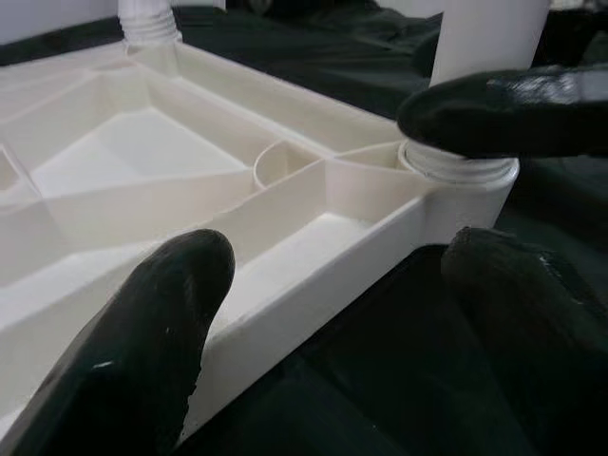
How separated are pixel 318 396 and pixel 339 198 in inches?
3.55

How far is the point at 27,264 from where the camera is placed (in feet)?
0.565

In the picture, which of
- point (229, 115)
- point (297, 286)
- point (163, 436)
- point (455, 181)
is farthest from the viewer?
point (229, 115)

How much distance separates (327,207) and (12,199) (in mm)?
183

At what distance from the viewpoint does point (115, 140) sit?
27.6 cm

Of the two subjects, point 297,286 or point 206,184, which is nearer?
point 297,286

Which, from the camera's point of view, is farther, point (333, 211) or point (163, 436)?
point (333, 211)

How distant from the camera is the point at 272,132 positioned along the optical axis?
0.213 m

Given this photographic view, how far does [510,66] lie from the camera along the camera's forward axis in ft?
0.465

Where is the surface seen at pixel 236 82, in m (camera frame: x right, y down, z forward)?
(-0.052, -0.109, 0.284)

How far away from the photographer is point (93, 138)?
0.282 metres

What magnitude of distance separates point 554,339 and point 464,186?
10.7cm

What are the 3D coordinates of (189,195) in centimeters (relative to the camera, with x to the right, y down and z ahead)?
(-5.5, -1.6, 18.3)

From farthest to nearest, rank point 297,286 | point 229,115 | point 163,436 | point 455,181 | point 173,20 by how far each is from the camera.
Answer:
point 173,20, point 229,115, point 455,181, point 297,286, point 163,436

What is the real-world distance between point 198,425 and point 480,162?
14.1 cm

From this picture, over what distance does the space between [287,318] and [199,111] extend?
182 mm

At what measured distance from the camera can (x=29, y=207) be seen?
163 mm

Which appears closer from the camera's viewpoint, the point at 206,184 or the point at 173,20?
the point at 206,184

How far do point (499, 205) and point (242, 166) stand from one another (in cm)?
14.1

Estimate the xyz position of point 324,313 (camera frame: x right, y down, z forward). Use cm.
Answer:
(0.7, 3.2, 14.5)

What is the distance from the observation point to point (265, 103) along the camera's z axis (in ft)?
0.882

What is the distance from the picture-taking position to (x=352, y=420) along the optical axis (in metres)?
0.133

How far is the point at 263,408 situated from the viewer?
0.444 ft
